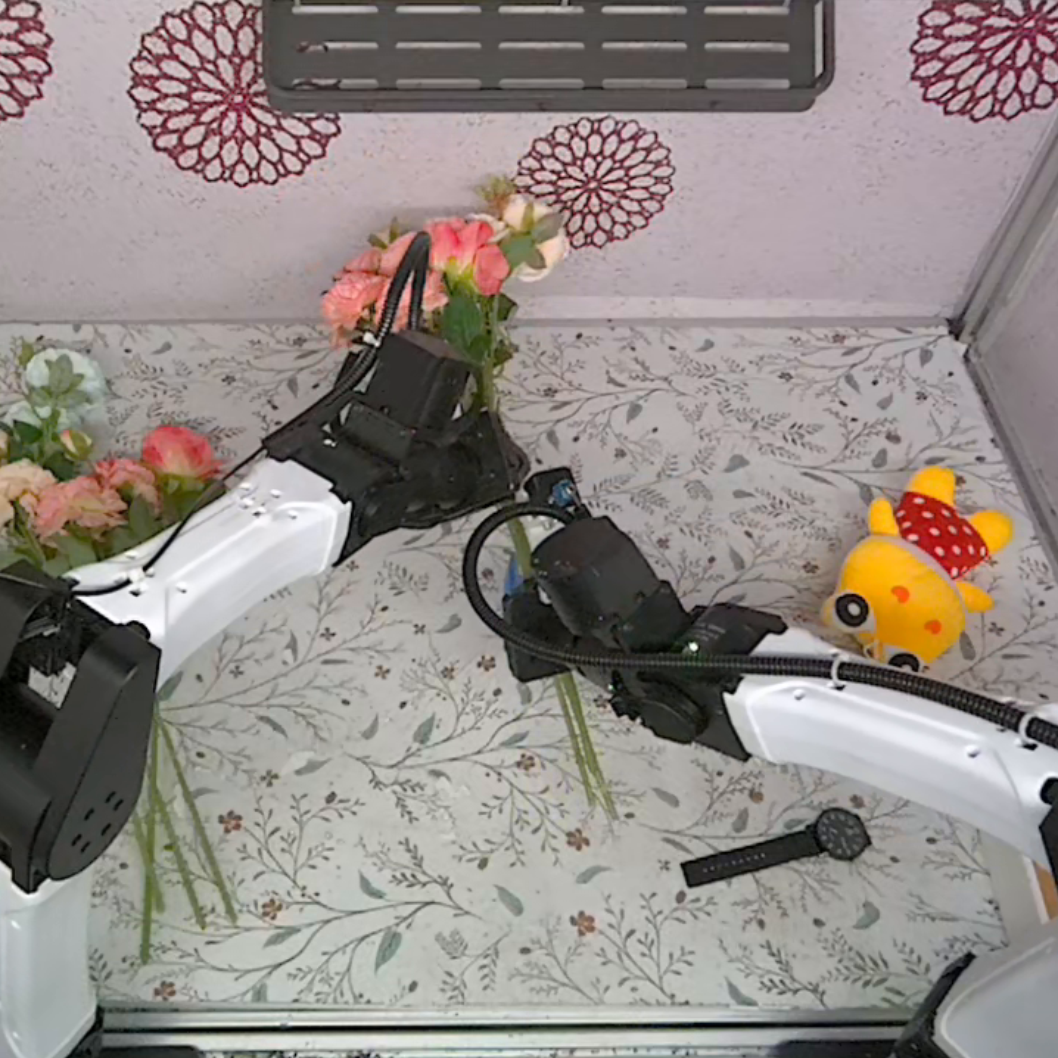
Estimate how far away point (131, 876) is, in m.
0.858
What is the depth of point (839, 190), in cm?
115.3
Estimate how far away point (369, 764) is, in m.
0.918
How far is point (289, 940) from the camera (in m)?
0.831
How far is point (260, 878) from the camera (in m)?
0.859
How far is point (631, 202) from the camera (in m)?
1.172
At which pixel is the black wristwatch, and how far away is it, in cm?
(840, 833), 87.3 cm
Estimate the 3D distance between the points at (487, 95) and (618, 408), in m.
0.381
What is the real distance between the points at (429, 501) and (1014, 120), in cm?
75.2
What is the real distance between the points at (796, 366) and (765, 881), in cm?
57.0
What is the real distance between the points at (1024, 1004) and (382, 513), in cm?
43.5
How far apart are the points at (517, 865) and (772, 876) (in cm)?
20.0
